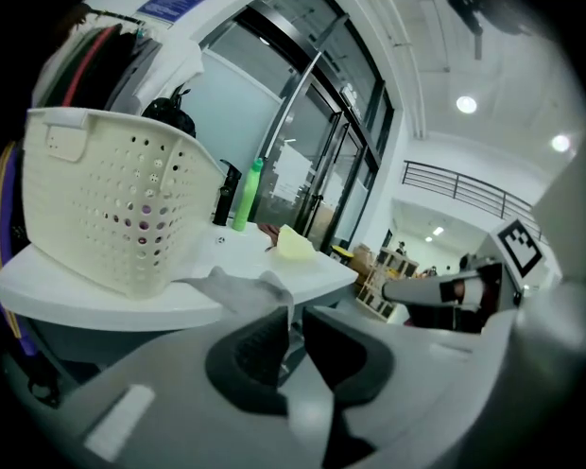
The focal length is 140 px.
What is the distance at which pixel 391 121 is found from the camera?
2.71 metres

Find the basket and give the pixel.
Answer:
[103, 203]

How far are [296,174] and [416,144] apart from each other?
4.94 m

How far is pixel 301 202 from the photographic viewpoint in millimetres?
1785

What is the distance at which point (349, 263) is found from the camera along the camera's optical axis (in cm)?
269.4

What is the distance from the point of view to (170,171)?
75 millimetres

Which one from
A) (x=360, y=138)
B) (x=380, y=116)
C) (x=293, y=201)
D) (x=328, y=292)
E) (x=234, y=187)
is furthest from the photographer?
(x=380, y=116)

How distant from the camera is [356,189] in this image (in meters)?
2.66

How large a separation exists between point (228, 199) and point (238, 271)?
0.23 m

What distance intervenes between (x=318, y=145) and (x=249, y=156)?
93.1 cm

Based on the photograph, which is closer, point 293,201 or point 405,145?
point 293,201

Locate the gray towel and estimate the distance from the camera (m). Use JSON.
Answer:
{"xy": [239, 283], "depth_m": 0.178}

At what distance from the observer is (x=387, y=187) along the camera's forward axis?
3033 millimetres

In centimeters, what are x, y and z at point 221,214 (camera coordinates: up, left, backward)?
(6.3, 22.1, -41.3)

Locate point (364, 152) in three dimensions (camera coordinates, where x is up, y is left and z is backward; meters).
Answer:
(1.495, -1.292, -2.225)

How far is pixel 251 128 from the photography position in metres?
1.07

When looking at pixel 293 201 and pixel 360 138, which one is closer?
pixel 293 201

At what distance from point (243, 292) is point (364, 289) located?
224.9 cm

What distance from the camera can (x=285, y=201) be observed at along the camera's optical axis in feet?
5.31
